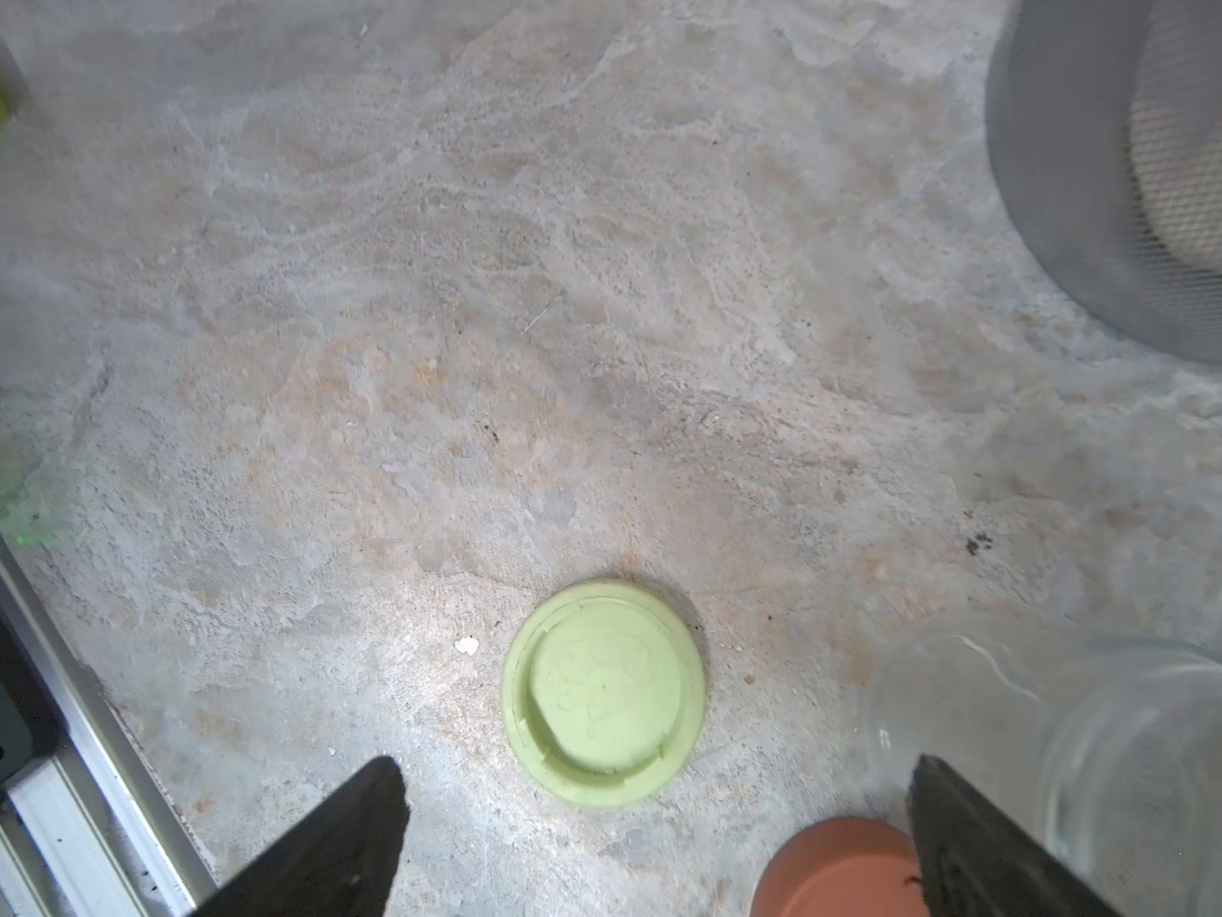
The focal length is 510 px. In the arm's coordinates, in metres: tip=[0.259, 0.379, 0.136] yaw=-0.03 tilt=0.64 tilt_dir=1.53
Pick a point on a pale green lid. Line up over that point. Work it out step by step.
Pale green lid: pixel (603, 693)
Where the gripper would land: (647, 675)
Offset right in the picture ≈ -0.018 m
Offset up in the picture ≈ -0.007 m
Picture right, in the arm's axes = (cos(yaw), sin(yaw)) = (cos(-0.03), sin(-0.03)) = (1.000, -0.030)
Picture up, in the arm's axes = (-sin(yaw), cos(yaw)) = (0.030, 1.000)
Move = offset right × picture right + offset up × picture up = -0.018 × (1.000, -0.030) + (-0.007) × (0.030, 1.000) = (-0.018, -0.006) m
Goal = tip + move = (0.259, 0.379) + (-0.018, -0.006) = (0.241, 0.373) m
Distance to move = √((-0.018)² + (-0.006)²) = 0.019 m
Lined up before moving (within 0.02 m)? 0.019 < 0.02, so yes
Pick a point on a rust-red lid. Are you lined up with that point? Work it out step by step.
Rust-red lid: pixel (833, 869)
Where the gripper would land: (647, 675)
Offset right in the picture ≈ 0.071 m
Offset up in the picture ≈ -0.065 m
Picture right, in the arm's axes = (cos(yaw), sin(yaw)) = (cos(-0.03), sin(-0.03)) = (1.000, -0.030)
Picture up, in the arm's axes = (-sin(yaw), cos(yaw)) = (0.030, 1.000)
Move = offset right × picture right + offset up × picture up = 0.071 × (1.000, -0.030) + (-0.065) × (0.030, 1.000) = (0.069, -0.067) m
Goal = tip + move = (0.259, 0.379) + (0.069, -0.067) = (0.328, 0.312) m
Distance to move = √(0.069² + (-0.067)²) = 0.096 m
Lined up (within 0.02 m)? 0.096 ≥ 0.02, so no
